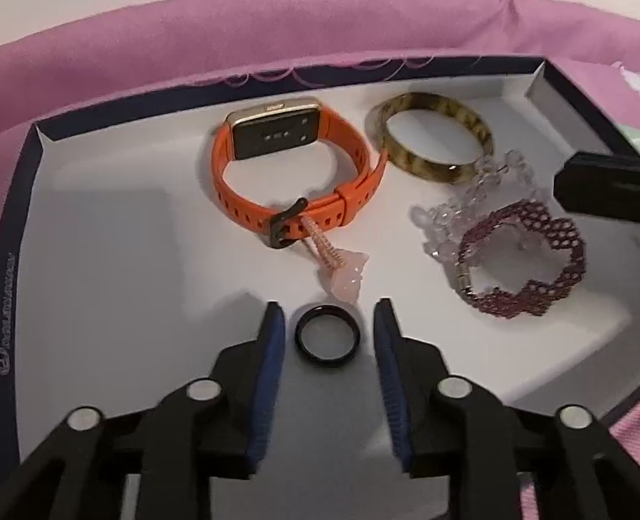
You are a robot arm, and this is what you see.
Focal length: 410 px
<question>What's the distance to the tray at pixel column 114, row 247 from the camera position?</question>
<answer>Approx. 14.8 cm</answer>
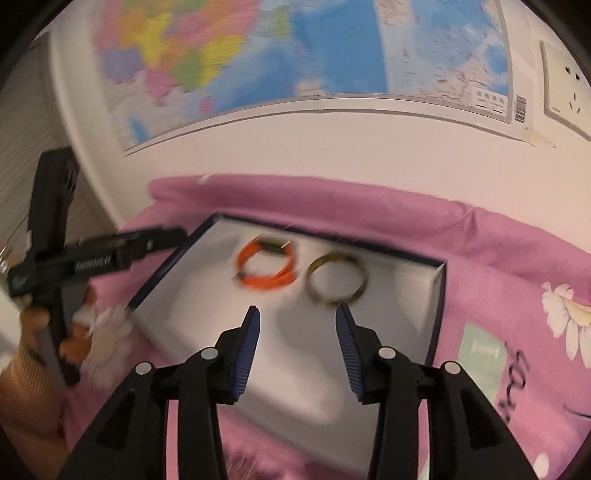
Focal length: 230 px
<question>What's the distance to the surface at column 336, row 84 from the camera position?</question>
<answer>Approx. 19.2 cm</answer>
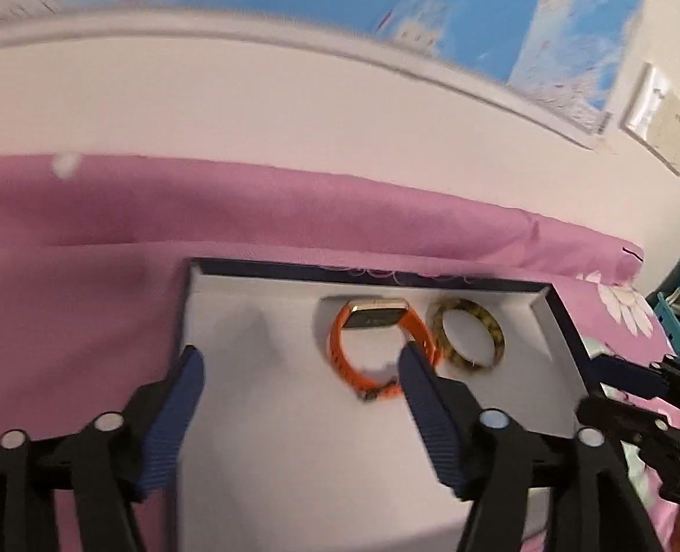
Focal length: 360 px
<question>What's the distance to the pink flowered cloth at pixel column 5, row 319 from the camera position?</question>
<answer>Approx. 14.6 cm</answer>
